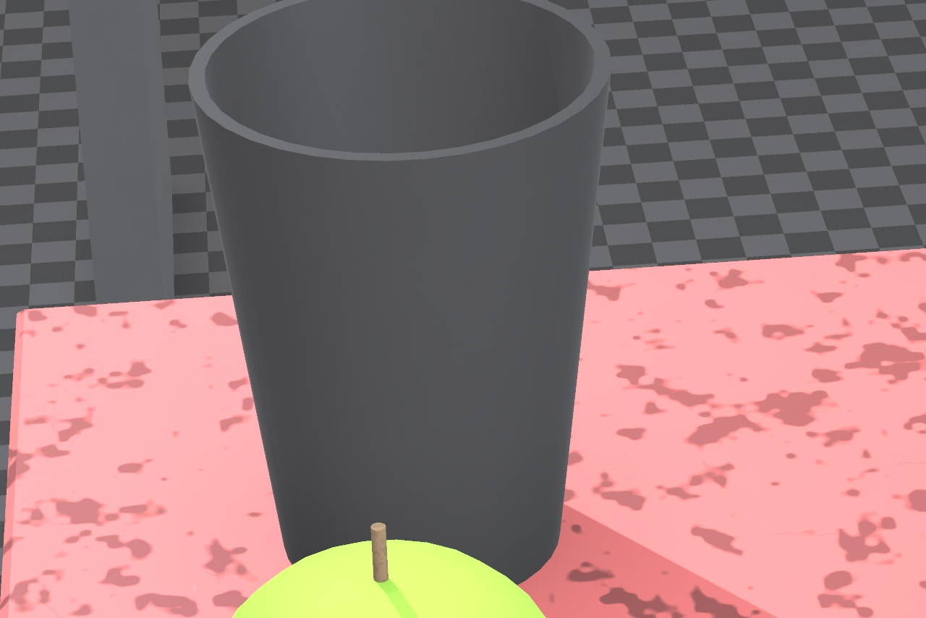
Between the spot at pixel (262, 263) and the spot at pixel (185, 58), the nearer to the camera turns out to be the spot at pixel (262, 263).
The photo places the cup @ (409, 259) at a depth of 26.3 inches.
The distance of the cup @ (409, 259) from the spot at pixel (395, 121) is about 2.8 inches.
